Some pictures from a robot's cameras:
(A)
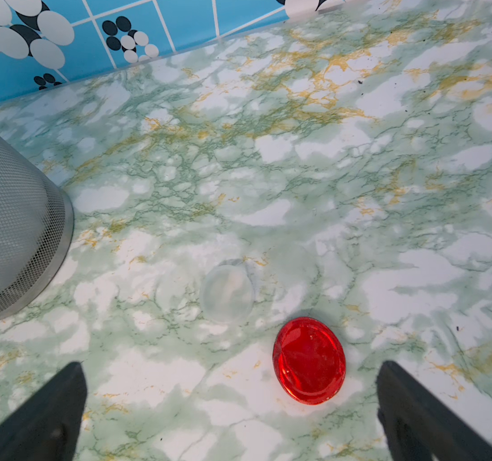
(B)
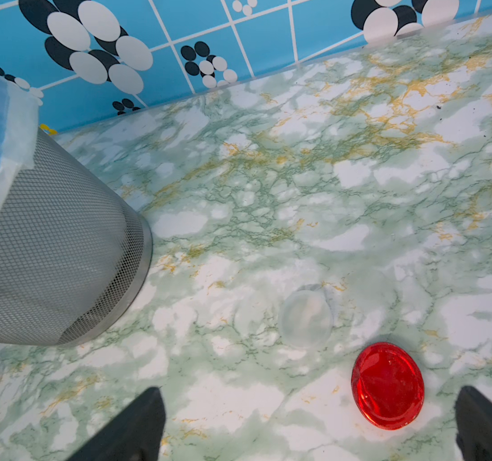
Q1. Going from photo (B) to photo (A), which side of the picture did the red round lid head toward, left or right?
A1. left

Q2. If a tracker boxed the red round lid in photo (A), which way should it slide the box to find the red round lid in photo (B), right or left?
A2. right

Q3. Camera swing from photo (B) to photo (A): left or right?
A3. right

